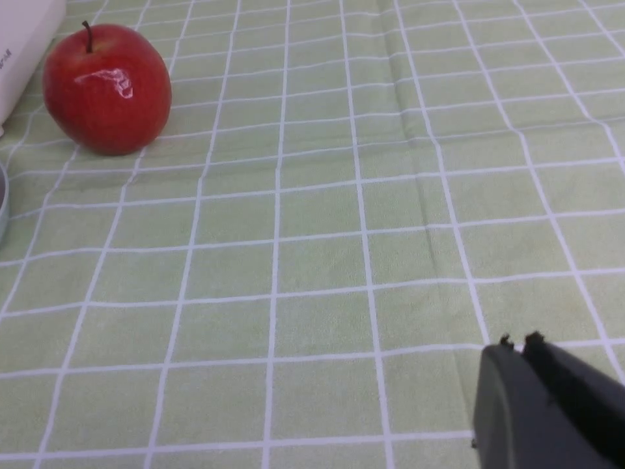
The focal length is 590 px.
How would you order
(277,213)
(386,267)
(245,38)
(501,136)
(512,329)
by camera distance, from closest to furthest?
(512,329) → (386,267) → (277,213) → (501,136) → (245,38)

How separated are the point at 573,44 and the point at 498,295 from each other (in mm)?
254

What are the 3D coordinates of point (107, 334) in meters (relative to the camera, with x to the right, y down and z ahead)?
(-0.101, 0.049, 0.287)

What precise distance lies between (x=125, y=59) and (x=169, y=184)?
0.270 ft

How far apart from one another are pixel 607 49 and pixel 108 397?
401 mm

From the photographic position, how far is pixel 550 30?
46.2 centimetres

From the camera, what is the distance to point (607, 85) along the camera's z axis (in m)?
0.400

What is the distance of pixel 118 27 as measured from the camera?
387 mm

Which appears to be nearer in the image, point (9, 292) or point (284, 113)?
point (9, 292)

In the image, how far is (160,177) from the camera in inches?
15.02

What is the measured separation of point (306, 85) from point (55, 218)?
8.08 inches

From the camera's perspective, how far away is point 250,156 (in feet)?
1.275

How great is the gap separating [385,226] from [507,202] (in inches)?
2.66

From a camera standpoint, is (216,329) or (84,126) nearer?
(216,329)

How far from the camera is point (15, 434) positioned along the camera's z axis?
252 millimetres

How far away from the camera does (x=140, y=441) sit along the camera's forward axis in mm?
243

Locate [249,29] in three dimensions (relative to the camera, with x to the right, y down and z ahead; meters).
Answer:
(-0.056, -0.183, 0.531)

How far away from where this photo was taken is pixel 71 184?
38.4cm

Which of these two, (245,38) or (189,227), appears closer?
(189,227)

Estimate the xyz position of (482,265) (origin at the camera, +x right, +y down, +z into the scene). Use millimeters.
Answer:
(84, 15, 295)

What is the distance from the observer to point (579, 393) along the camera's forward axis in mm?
87

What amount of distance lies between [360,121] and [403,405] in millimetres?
218

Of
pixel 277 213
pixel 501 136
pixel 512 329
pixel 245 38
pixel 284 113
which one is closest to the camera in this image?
pixel 512 329
